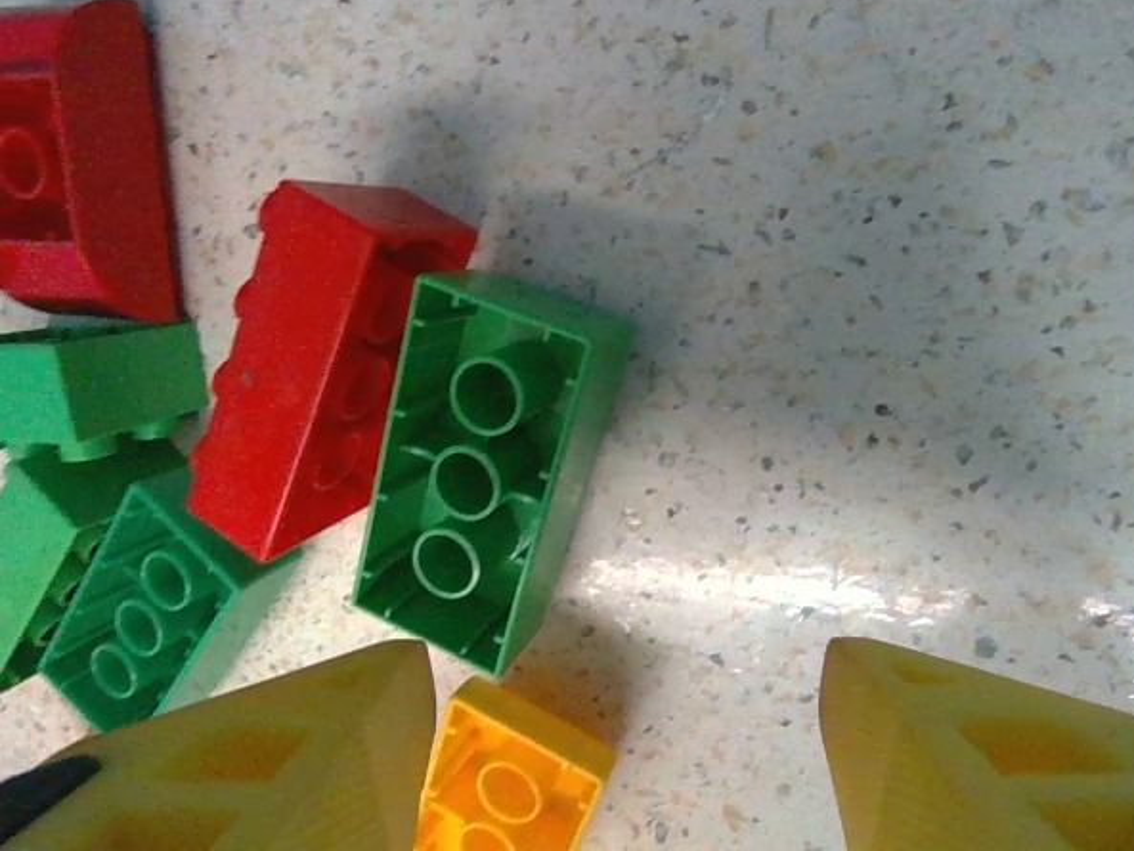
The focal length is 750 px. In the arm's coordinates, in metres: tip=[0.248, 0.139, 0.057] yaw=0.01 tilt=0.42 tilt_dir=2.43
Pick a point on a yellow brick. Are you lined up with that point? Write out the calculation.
Yellow brick: pixel (507, 775)
Going straight down, the gripper lands at: (705, 543)
Error right in the image ≈ -0.033 m
Error up in the image ≈ -0.044 m
Image right, in the arm's axes = (cos(yaw), sin(yaw)) = (cos(0.01), sin(0.01)) = (1.000, 0.010)
Image up, in the arm's axes = (-sin(yaw), cos(yaw)) = (-0.010, 1.000)
Move = error right · image right + error up · image up = -0.033 · (1.000, 0.010) + (-0.044) · (-0.010, 1.000) = (-0.033, -0.044) m
Target = tip + move = (0.248, 0.139) + (-0.033, -0.044) = (0.215, 0.095) m
Length of the move = √((-0.033)² + (-0.044)²) = 0.055 m
Lined up (within 0.02 m)? 0.055 ≥ 0.02, so no
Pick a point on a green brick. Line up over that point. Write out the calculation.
Green brick: pixel (488, 471)
Going straight down, the gripper lands at: (705, 543)
Error right in the image ≈ -0.031 m
Error up in the image ≈ 0.017 m
Image right, in the arm's axes = (cos(yaw), sin(yaw)) = (cos(0.01), sin(0.01)) = (1.000, 0.010)
Image up, in the arm's axes = (-sin(yaw), cos(yaw)) = (-0.010, 1.000)
Move = error right · image right + error up · image up = -0.031 · (1.000, 0.010) + 0.017 · (-0.010, 1.000) = (-0.031, 0.017) m
Target = tip + move = (0.248, 0.139) + (-0.031, 0.017) = (0.217, 0.156) m
Length of the move = √((-0.031)² + 0.017²) = 0.035 m
Lined up to begin with (within 0.02 m)? 0.035 ≥ 0.02, so no
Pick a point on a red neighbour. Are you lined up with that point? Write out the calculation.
Red neighbour: pixel (327, 383)
Going straight down, the gripper lands at: (705, 543)
Error right in the image ≈ -0.055 m
Error up in the image ≈ 0.032 m
Image right, in the arm's axes = (cos(yaw), sin(yaw)) = (cos(0.01), sin(0.01)) = (1.000, 0.010)
Image up, in the arm's axes = (-sin(yaw), cos(yaw)) = (-0.010, 1.000)
Move = error right · image right + error up · image up = -0.055 · (1.000, 0.010) + 0.032 · (-0.010, 1.000) = (-0.055, 0.031) m
Target = tip + move = (0.248, 0.139) + (-0.055, 0.031) = (0.193, 0.170) m
Length of the move = √((-0.055)² + 0.031²) = 0.063 m
Lined up (within 0.02 m)? 0.063 ≥ 0.02, so no
